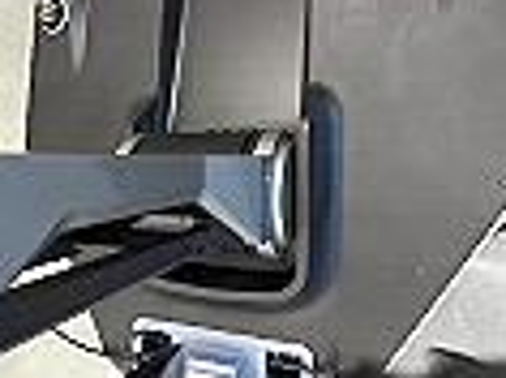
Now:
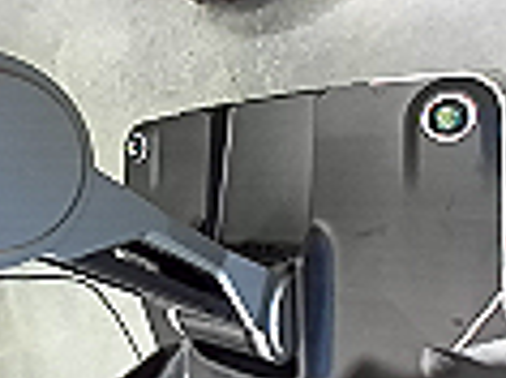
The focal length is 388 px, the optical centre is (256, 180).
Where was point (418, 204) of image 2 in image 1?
[454, 43]
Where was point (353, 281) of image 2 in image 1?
[368, 148]
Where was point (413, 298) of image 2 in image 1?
[448, 160]
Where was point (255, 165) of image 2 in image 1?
[222, 32]
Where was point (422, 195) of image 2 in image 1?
[460, 32]
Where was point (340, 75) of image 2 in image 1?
out of view
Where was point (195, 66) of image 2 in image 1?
out of view
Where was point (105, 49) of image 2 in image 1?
out of view
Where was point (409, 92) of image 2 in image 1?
out of view
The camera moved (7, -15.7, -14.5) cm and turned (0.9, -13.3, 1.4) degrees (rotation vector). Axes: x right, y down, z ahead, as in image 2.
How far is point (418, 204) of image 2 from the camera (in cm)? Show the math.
Same point in image 1: (454, 43)
Lens distortion: small
With the camera's turn undone = (454, 43) rotated by (-0.9, 13.3, -1.4) degrees = (579, 21)
Shift in y = 21 - 204 = -183 px
Pixels from centre = 21 - 180 = -159 px
Depth = (focal length · move down - pixels from centre · move ahead) / shift = (388 · (-15.7) - (-159) · (-14.5)) / (-183) = (-6091.6 - 2305.5) / (-183) = -8397.1 / (-183) = 45.9 cm
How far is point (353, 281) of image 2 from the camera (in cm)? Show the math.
Same point in image 1: (368, 148)
Lens distortion: small
With the camera's turn undone = (368, 148) rotated by (-0.9, 13.3, -1.4) degrees = (474, 147)
Shift in y = 147 - 281 = -134 px
Pixels from centre = 147 - 180 = -33 px
Depth = (focal length · move down - pixels from centre · move ahead) / shift = (388 · (-15.7) - (-33) · (-14.5)) / (-134) = (-6091.6 - 478.5) / (-134) = -6570.1 / (-134) = 49.0 cm
